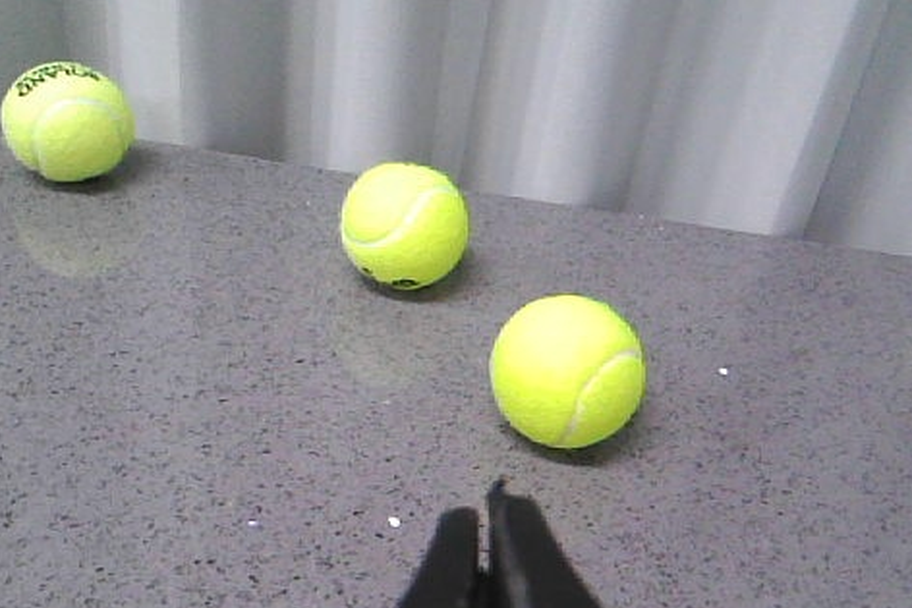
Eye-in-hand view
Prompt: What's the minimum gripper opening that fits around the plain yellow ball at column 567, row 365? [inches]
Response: 2.6 in.

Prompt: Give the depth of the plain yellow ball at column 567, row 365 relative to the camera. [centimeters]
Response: 38.7 cm.

